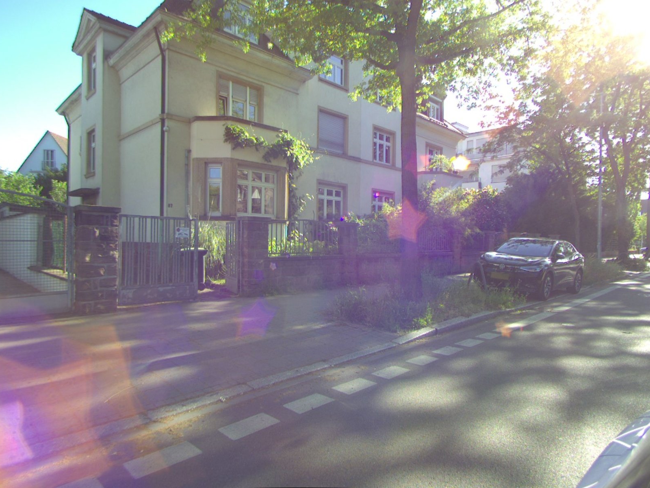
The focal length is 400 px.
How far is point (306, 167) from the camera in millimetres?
17326

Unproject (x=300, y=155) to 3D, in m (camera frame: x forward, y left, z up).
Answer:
(14.66, 0.92, 3.11)

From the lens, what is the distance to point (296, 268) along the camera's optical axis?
10.2m

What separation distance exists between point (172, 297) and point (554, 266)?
970 cm

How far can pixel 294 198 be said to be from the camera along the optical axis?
16.8 m

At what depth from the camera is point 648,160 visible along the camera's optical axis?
1321 inches

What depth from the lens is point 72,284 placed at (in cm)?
667

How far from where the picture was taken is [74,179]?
67.3 feet

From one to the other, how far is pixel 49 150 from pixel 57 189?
34.2 m

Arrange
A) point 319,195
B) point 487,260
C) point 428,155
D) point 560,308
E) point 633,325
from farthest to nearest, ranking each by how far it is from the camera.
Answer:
point 428,155, point 319,195, point 487,260, point 560,308, point 633,325

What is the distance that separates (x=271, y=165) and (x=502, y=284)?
838 centimetres

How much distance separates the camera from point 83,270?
21.8 feet

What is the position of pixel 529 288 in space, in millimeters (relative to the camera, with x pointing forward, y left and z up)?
(10782, -5281, -1092)

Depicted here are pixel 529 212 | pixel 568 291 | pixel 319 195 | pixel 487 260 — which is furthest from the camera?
pixel 529 212

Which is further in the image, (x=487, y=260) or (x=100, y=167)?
(x=100, y=167)

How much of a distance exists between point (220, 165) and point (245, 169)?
1.77 m

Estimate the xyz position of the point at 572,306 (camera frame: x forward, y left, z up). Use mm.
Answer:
(9989, -5866, -1416)

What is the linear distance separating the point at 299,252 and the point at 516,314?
5.42 m

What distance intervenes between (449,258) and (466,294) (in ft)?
22.9

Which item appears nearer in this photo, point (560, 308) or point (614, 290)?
point (560, 308)

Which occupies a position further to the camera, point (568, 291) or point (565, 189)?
point (565, 189)

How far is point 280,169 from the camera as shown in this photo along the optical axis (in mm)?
14710

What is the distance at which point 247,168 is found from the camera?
1384cm
